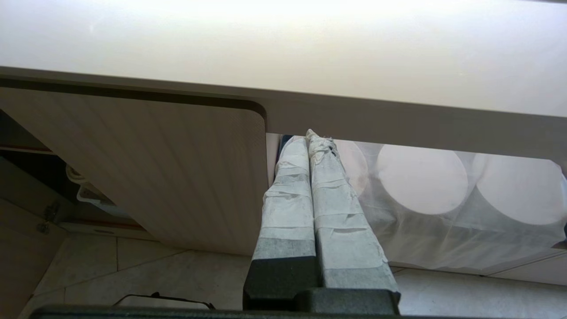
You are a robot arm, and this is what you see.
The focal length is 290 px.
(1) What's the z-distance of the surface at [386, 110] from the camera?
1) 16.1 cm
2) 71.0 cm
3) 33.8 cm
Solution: 3) 33.8 cm
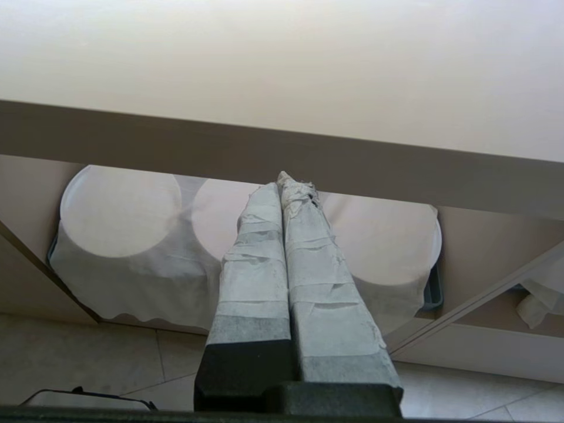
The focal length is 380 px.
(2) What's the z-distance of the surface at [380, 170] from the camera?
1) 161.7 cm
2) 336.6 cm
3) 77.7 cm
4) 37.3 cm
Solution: 4) 37.3 cm
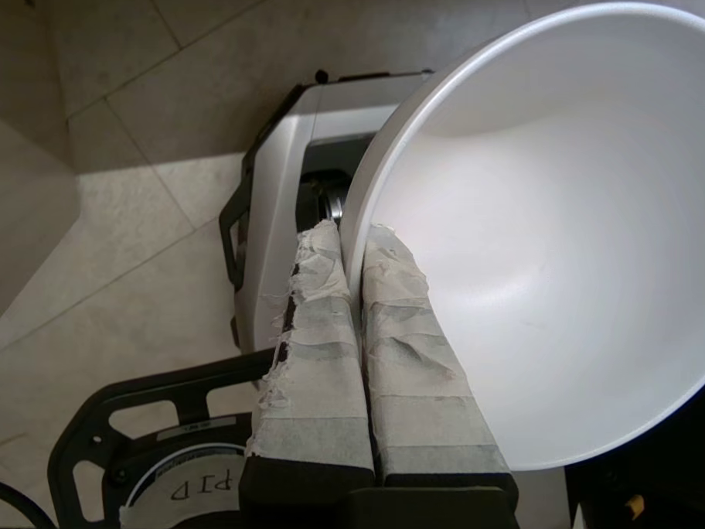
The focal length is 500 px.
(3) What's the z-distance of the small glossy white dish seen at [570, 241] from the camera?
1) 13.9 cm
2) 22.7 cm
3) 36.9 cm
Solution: 1) 13.9 cm
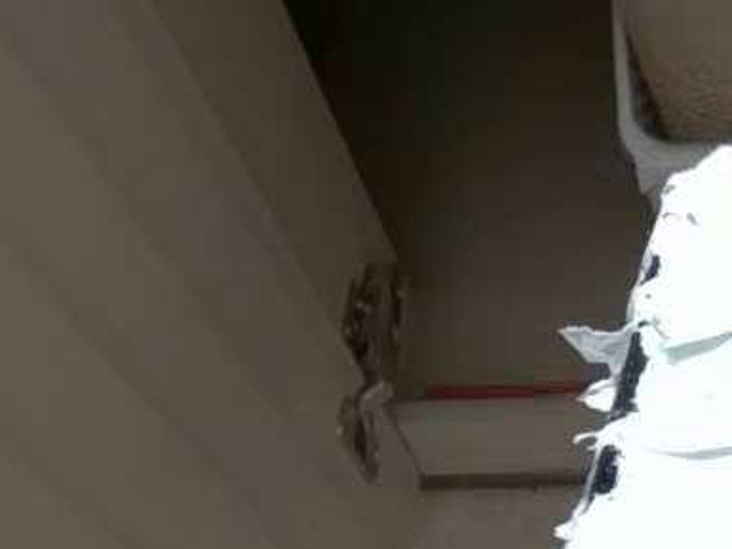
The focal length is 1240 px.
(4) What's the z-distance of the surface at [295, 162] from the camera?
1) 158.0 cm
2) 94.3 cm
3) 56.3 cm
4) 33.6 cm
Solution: 3) 56.3 cm
